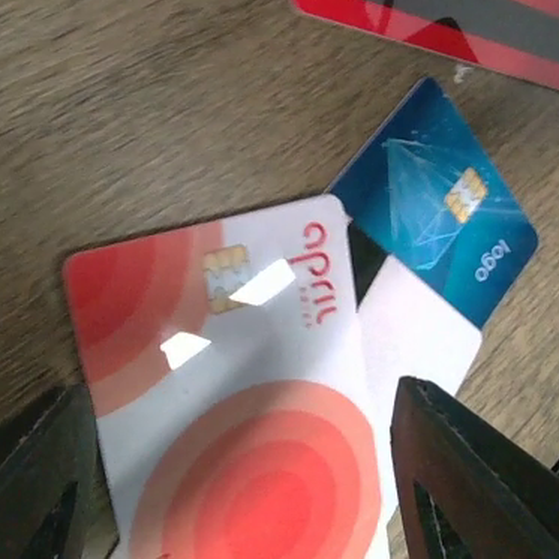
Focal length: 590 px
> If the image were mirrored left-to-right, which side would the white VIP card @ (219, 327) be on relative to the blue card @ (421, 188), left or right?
right
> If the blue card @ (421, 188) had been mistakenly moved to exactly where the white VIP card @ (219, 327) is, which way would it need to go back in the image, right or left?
right
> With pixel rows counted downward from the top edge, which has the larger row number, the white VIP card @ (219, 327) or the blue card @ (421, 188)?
the white VIP card
